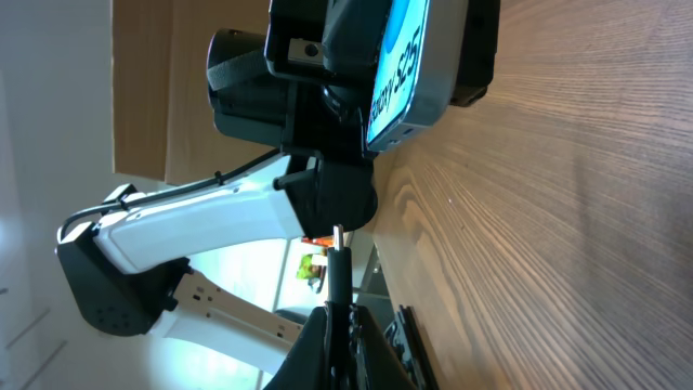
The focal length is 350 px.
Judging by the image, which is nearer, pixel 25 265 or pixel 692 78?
pixel 692 78

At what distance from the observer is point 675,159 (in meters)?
0.22

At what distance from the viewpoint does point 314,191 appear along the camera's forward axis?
25.9cm

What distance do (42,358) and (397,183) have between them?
3.31 meters

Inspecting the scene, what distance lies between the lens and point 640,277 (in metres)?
0.22

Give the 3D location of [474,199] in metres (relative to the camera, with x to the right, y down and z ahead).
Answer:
(0.171, 0.007, 0.456)

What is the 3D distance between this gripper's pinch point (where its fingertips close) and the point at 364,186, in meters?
0.16

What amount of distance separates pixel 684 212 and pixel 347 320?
0.23 m

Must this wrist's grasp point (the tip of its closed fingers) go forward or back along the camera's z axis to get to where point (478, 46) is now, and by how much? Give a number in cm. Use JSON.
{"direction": "forward", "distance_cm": 5.6}

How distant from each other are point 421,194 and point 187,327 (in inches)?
17.60

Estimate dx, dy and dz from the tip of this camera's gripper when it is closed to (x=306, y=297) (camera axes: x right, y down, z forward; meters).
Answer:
(-0.264, 0.722, 2.484)

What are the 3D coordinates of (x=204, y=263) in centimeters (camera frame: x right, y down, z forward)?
(-98.5, 49.4, 248.7)

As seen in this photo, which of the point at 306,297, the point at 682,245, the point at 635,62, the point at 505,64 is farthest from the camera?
the point at 306,297

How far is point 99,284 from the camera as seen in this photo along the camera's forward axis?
0.31 meters

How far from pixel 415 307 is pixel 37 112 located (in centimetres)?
279.7

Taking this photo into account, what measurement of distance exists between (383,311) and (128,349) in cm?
199.3

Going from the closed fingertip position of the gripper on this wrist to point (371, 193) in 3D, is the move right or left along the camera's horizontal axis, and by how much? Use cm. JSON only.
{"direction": "right", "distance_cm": 2.2}

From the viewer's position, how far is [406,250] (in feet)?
2.21

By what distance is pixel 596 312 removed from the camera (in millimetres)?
250

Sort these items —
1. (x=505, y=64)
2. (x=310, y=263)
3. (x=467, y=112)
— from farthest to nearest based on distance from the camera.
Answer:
(x=310, y=263) → (x=467, y=112) → (x=505, y=64)

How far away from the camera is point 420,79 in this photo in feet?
0.21

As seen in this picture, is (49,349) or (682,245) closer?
(682,245)

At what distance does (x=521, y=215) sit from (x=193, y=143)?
0.83 metres

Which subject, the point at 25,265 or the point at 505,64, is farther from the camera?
the point at 25,265

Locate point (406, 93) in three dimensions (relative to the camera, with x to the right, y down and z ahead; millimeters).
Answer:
(13, -20, 70)

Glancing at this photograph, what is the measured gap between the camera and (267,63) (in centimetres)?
15.9

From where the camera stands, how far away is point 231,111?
0.24 metres
